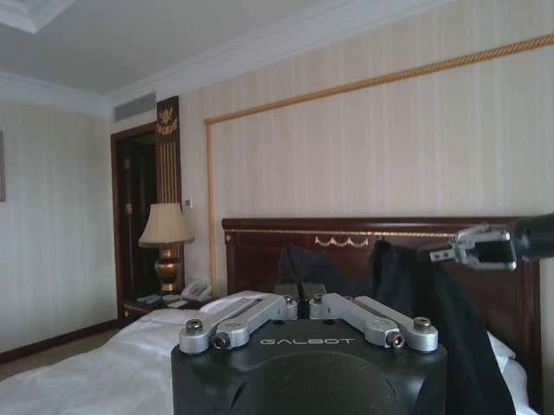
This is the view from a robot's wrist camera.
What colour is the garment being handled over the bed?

Black

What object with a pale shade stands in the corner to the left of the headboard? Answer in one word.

Lamp

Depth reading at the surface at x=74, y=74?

302 cm

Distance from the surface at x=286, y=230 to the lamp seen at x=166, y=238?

98 cm

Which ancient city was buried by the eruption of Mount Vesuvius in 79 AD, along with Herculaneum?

Pompeii

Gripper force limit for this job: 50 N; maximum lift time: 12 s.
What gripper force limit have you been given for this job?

The gripper force limit is 50 N.

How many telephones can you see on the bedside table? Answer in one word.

One

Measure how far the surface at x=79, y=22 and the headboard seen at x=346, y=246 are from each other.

223 cm

